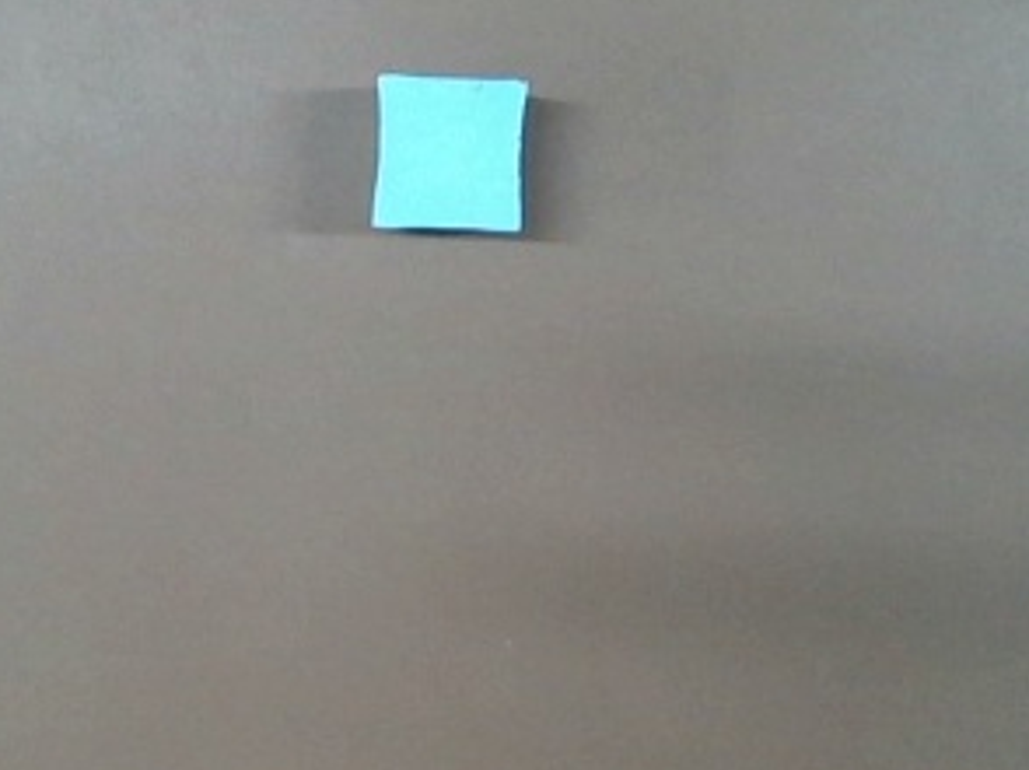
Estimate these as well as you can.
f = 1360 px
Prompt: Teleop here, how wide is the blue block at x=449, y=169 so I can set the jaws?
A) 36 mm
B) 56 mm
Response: B

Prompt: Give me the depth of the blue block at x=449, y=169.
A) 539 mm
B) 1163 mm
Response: A

